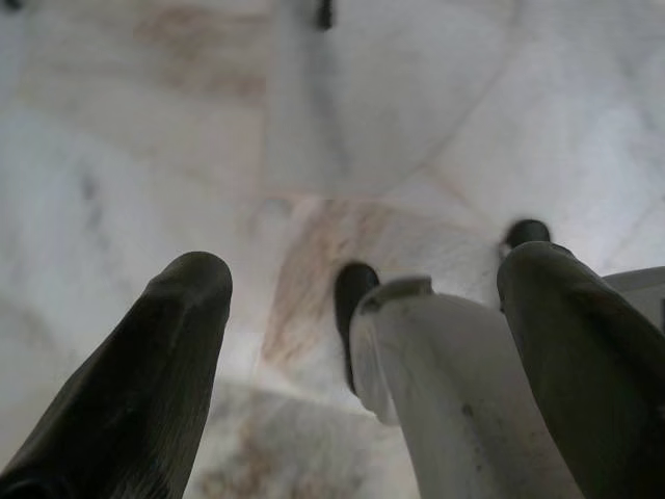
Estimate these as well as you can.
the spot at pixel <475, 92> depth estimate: 55.1 cm
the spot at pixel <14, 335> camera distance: 57.0 cm
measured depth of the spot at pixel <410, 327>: 19.8 cm
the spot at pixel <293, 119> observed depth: 54.1 cm
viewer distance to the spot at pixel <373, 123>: 54.9 cm
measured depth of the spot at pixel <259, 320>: 57.2 cm
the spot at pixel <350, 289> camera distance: 57.3 cm
